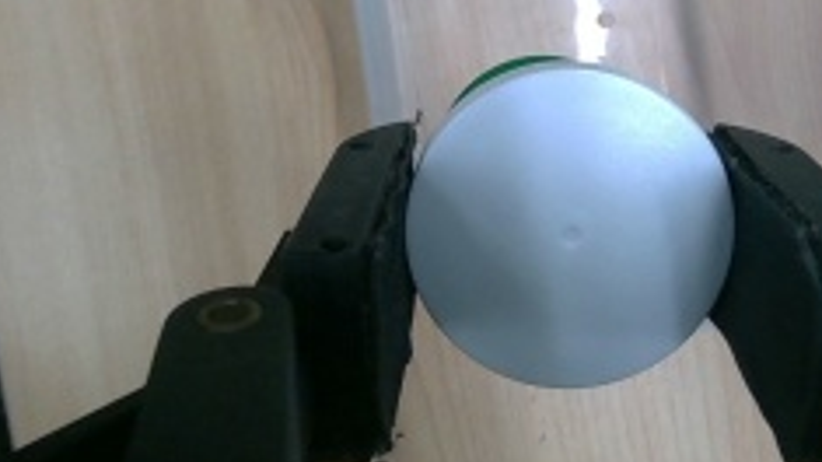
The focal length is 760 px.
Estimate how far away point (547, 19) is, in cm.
26.0
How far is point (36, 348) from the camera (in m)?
0.25
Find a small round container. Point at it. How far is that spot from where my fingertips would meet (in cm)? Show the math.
Where the fingertips would meet: at (554, 194), depth ~ 11.2 cm
Small round container: at (568, 222), depth ~ 9.1 cm
Ahead = object depth - fingertip depth = 9.1 - 11.2 = -2.1 cm
Right of the fingertips ~ 0.0 cm
Down from the fingertips ~ 0.2 cm
Total distance = sqrt(ahead**2 + right**2 + down**2) = sqrt((-2.1)**2 + 0.0**2 + 0.2**2) = 2.1 cm
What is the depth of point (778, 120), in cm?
26.5
